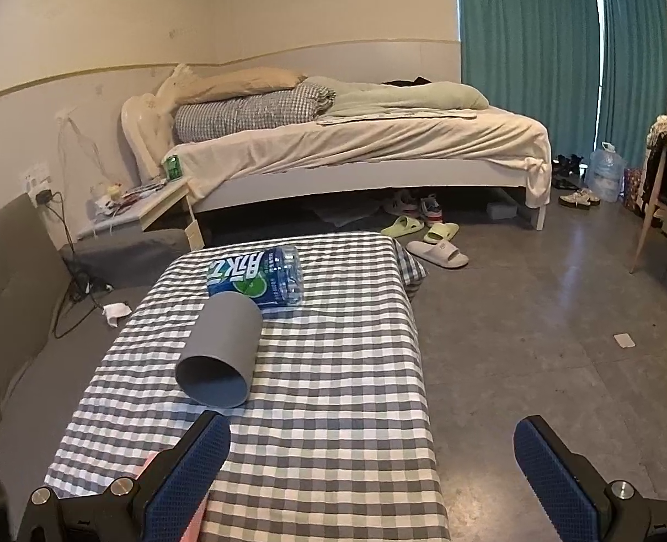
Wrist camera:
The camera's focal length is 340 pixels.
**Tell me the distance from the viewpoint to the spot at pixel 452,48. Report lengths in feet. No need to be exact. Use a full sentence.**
From the lens, the spot at pixel 452,48 is about 8 feet away.

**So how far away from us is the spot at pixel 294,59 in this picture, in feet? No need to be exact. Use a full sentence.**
From where the picture was taken, the spot at pixel 294,59 is about 8 feet away.

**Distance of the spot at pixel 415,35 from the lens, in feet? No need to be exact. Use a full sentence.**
The depth at the spot at pixel 415,35 is 8 feet.

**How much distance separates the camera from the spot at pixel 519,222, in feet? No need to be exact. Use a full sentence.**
The image puts the spot at pixel 519,222 at a depth of 6 feet.

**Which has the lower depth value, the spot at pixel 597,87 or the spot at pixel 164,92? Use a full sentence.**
Of the spot at pixel 597,87 and the spot at pixel 164,92, the shallower in depth is the spot at pixel 164,92.

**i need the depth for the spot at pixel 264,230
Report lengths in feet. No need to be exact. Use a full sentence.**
The spot at pixel 264,230 appears at a camera distance of 6 feet.

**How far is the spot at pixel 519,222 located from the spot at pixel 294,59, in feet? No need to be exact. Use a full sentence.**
The spot at pixel 519,222 and the spot at pixel 294,59 are 8 feet apart.

